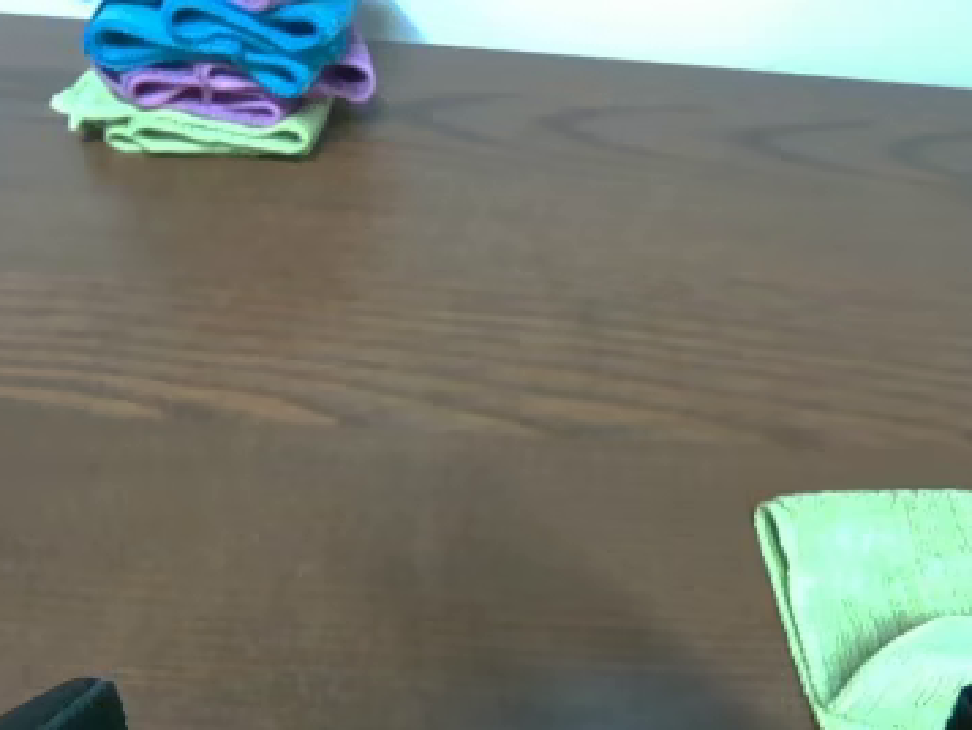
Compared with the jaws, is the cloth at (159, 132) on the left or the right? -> left
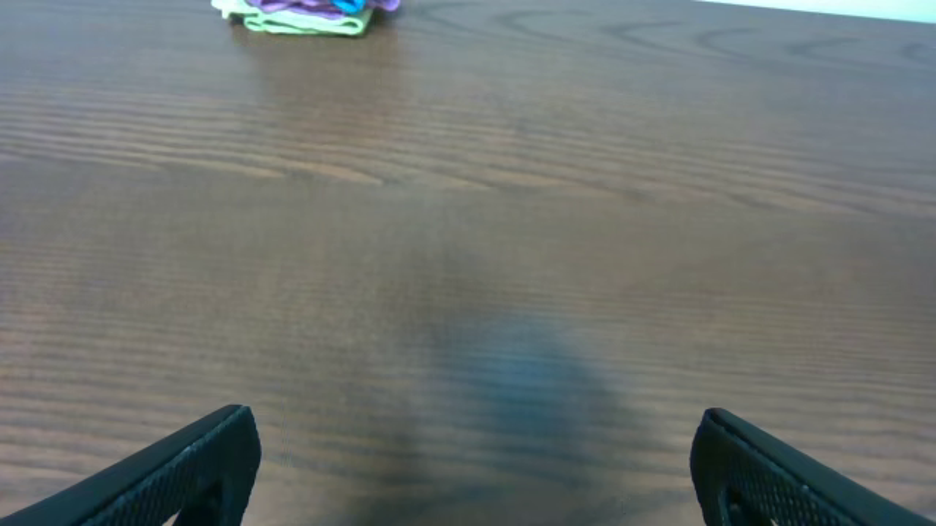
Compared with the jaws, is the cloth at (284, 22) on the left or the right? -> left
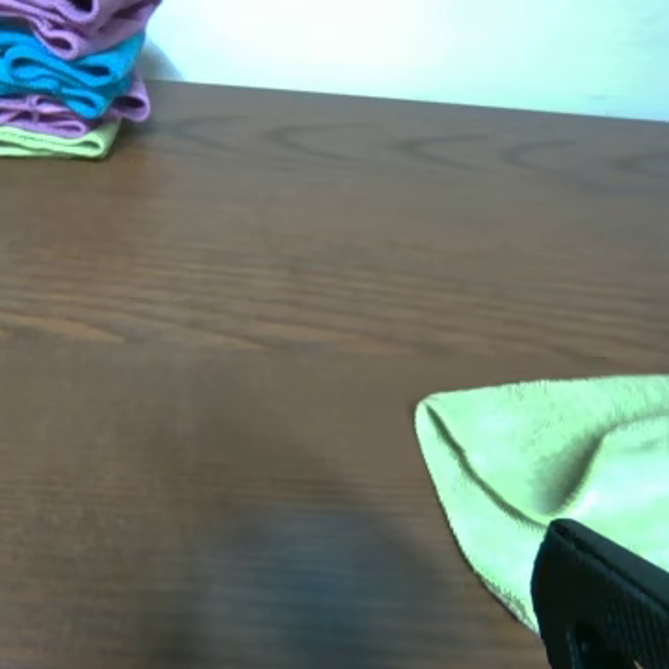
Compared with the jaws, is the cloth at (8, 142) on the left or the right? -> left
